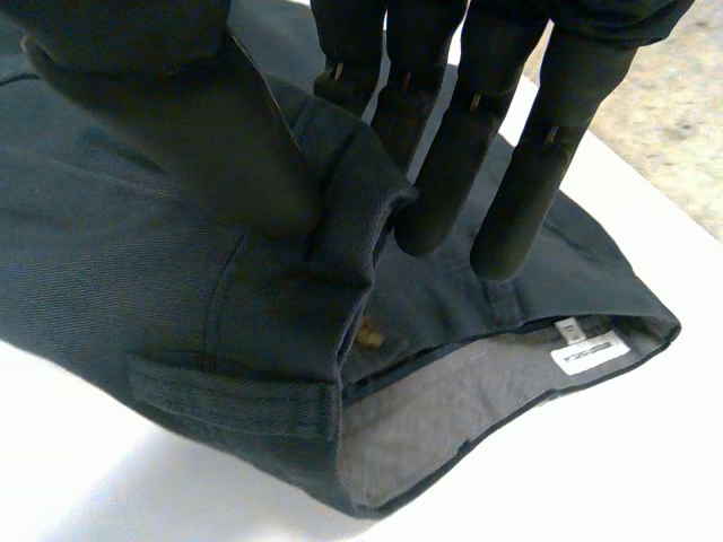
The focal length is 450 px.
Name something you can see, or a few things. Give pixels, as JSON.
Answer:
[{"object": "white label", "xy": [586, 355]}, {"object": "waistband", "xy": [339, 259]}]

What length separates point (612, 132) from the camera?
62.7 cm

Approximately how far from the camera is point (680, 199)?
59.3cm

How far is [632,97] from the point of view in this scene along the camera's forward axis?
599 millimetres

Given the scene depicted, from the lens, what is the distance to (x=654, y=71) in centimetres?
57.3

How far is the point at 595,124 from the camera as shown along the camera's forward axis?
2.097 ft

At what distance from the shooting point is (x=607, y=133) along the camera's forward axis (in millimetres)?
632

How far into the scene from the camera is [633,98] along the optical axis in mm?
598
